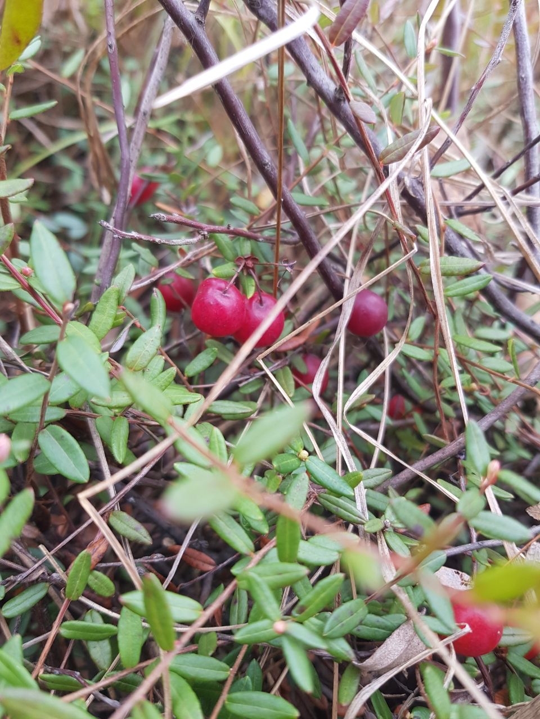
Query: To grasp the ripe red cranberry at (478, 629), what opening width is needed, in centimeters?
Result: About 1.2 cm
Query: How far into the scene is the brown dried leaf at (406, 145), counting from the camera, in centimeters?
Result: About 18.5 cm
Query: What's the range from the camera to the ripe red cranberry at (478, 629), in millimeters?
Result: About 165 mm
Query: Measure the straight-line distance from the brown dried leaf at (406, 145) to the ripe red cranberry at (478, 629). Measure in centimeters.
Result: About 11.5 cm
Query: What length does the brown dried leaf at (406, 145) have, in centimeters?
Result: About 1.7 cm
